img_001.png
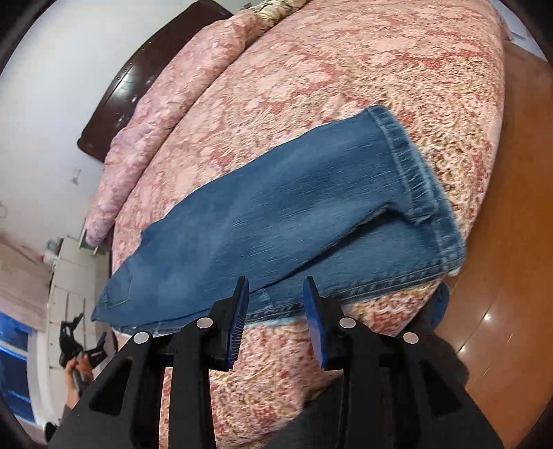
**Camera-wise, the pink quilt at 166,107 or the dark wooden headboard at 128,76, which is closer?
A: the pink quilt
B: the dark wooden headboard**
A

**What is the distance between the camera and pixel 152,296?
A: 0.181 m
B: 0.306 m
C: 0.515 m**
B

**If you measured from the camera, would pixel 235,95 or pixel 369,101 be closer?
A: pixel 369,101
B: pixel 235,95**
A

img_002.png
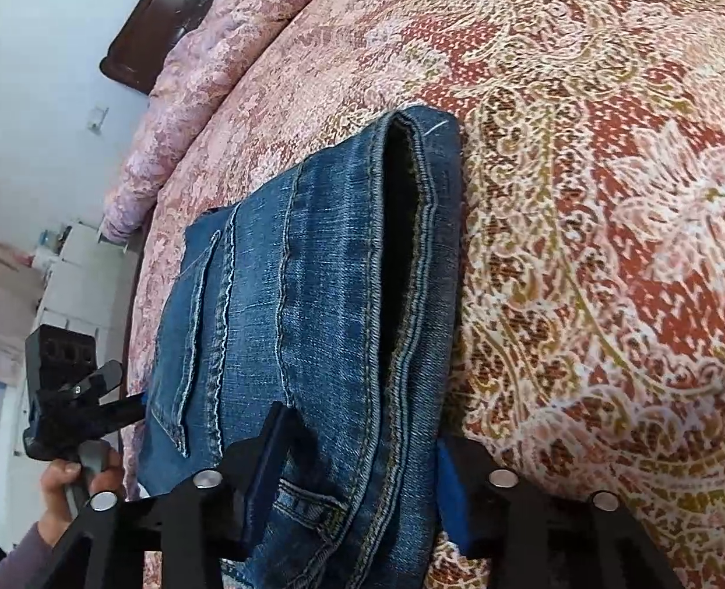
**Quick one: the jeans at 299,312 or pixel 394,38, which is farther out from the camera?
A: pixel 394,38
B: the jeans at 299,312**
A

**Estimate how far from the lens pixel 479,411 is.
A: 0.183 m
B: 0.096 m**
B

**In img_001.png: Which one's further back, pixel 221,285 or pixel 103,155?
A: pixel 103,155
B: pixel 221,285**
A

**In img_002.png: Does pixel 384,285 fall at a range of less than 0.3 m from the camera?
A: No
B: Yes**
B

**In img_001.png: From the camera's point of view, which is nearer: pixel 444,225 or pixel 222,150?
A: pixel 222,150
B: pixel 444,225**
B

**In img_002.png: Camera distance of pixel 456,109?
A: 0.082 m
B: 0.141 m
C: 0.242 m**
B

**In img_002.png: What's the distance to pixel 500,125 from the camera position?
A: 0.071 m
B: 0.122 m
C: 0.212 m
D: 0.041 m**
B

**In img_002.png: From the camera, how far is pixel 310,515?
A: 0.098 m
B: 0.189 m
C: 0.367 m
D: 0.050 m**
A

